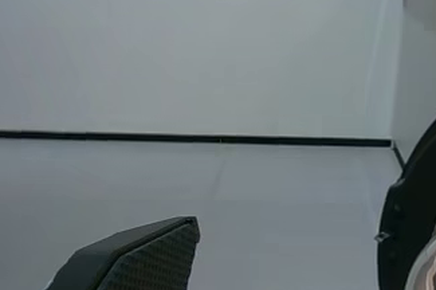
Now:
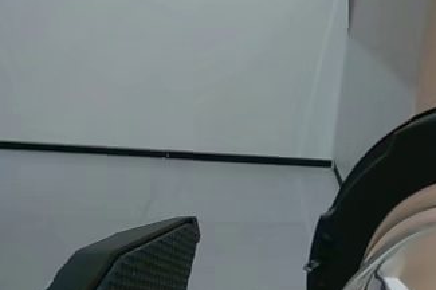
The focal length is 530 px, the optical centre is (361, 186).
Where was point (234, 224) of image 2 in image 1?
[297, 204]
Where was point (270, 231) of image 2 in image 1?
[333, 210]
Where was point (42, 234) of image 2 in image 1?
[118, 217]
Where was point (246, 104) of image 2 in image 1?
[304, 85]
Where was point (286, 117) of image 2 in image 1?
[344, 97]
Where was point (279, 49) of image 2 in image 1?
[335, 28]
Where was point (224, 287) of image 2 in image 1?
[291, 265]
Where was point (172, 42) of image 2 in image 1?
[230, 27]
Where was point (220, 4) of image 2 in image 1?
out of view
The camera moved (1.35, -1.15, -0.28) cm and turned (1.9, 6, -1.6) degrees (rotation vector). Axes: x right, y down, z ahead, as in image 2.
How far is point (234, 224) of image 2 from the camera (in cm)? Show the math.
In image 1: (297, 204)
Lens distortion: small
Without the rotation = (297, 204) rotated by (-1.9, -6, 1.6) degrees = (239, 220)
Disparity in x = 239 - 234 = 5 px, too small to triangulate
Depth by eye ≈ 127.4 cm
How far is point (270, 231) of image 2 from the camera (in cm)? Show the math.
In image 1: (333, 210)
Lens distortion: small
Without the rotation = (333, 210) rotated by (-1.9, -6, 1.6) degrees = (276, 226)
Disparity in x = 276 - 270 = 6 px, too small to triangulate
Depth by eye ≈ 127.4 cm
